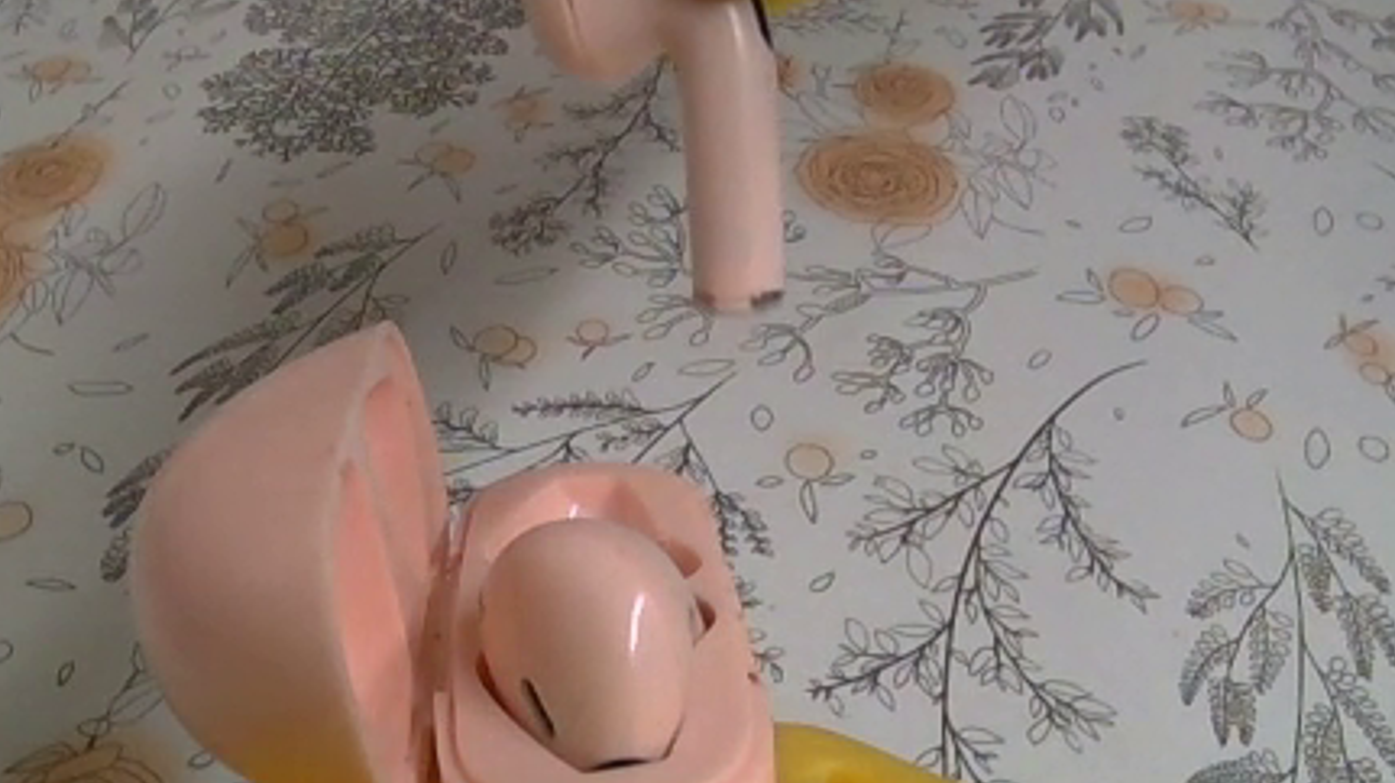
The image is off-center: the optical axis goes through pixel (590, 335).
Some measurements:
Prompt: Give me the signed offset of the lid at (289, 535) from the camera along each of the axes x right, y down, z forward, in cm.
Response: (-1.6, 1.1, 6.8)

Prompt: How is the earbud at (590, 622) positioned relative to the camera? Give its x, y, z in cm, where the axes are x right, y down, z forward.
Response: (0.0, 1.6, 7.1)

